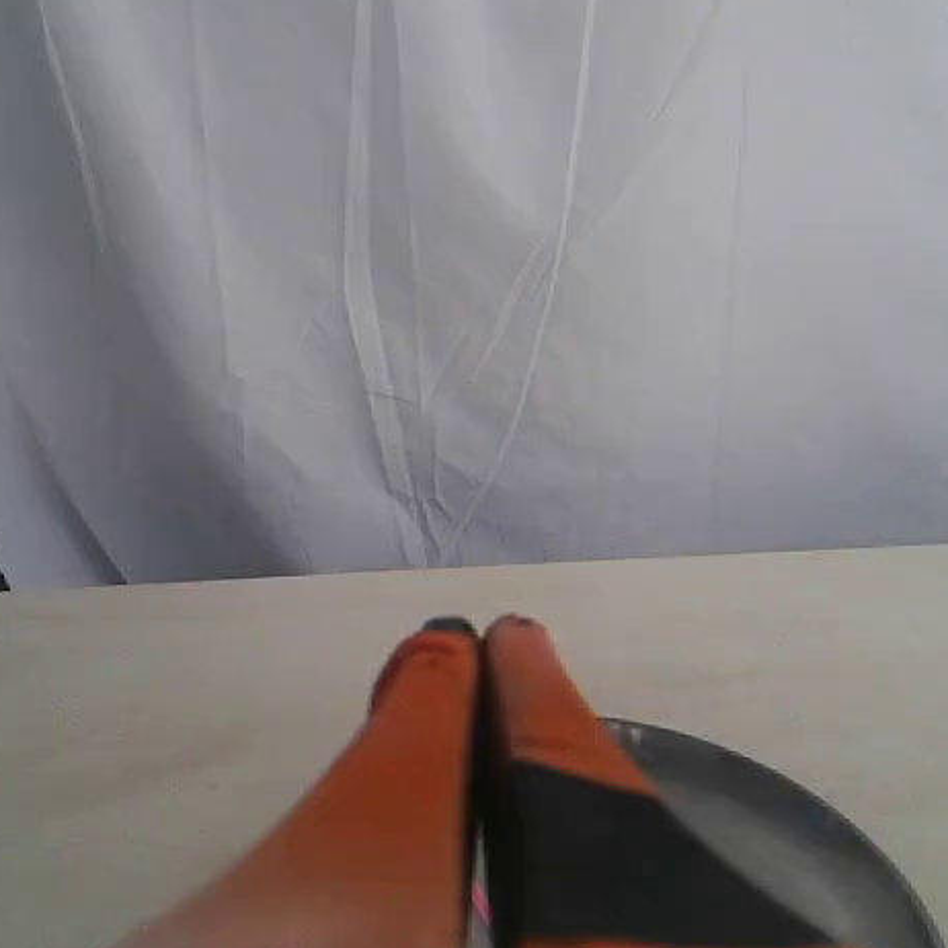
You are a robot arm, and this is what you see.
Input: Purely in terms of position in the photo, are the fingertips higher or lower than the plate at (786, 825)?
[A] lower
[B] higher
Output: B
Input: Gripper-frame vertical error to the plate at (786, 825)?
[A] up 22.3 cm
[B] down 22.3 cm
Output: B
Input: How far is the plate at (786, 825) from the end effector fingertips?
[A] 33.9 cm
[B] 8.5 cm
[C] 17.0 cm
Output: A
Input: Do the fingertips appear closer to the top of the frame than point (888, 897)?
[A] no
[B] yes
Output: B
